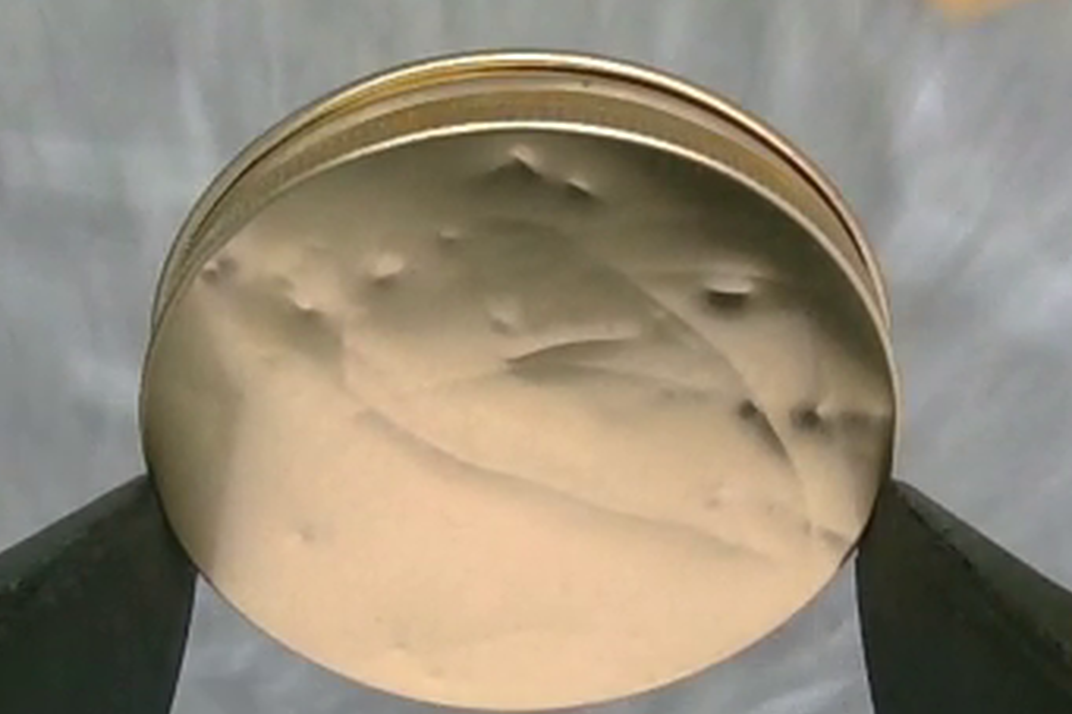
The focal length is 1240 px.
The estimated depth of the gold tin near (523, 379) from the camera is 12.5 cm.
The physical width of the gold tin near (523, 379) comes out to 7.6 cm.
